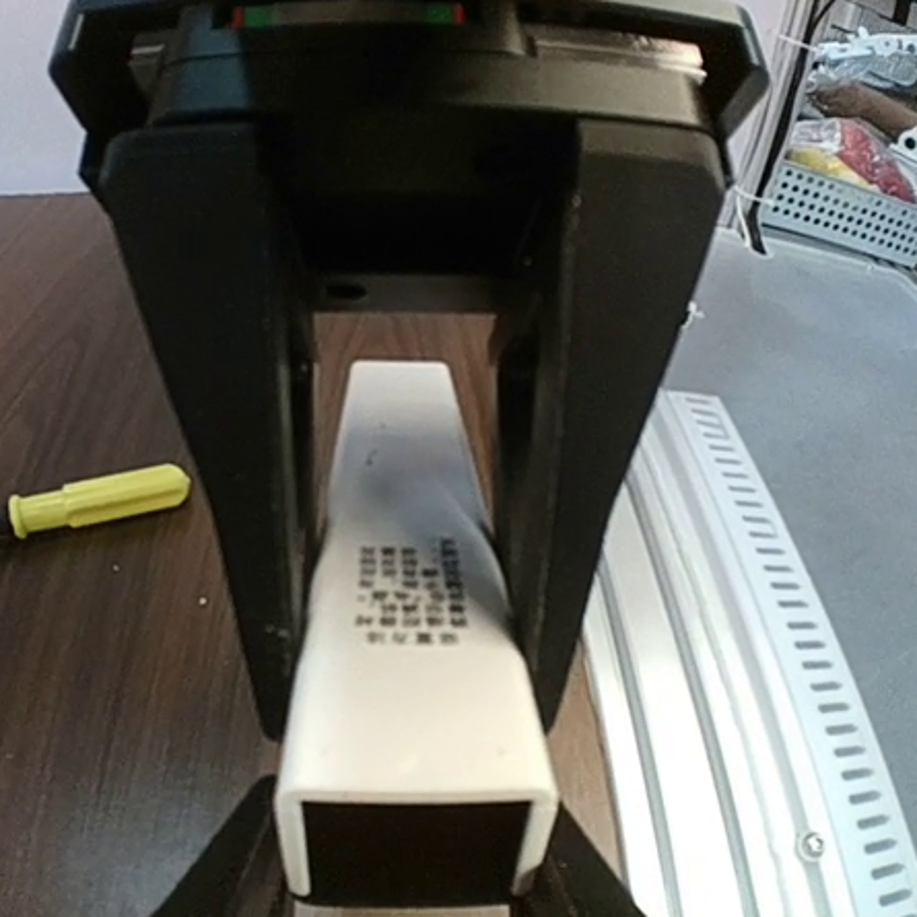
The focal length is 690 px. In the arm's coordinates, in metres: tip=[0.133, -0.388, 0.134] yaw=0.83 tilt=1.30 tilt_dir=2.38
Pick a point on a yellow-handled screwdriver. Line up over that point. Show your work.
Yellow-handled screwdriver: at (155, 489)
Spot straight below the gripper: (402, 808)
Error right in the image ≈ -0.100 m
Error up in the image ≈ 0.173 m
Image right, in the arm's axes = (cos(yaw), sin(yaw)) = (cos(0.83), sin(0.83)) = (0.675, 0.738)
Image up, in the arm's axes = (-sin(yaw), cos(yaw)) = (-0.738, 0.675)
Move = error right × image right + error up × image up = -0.100 × (0.675, 0.738) + 0.173 × (-0.738, 0.675) = (-0.195, 0.043) m
Goal = tip + move = (0.133, -0.388) + (-0.195, 0.043) = (-0.062, -0.345) m
Distance to move = √((-0.195)² + 0.043²) = 0.200 m
Lined up to begin with (within 0.02 m)? 0.200 ≥ 0.02, so no
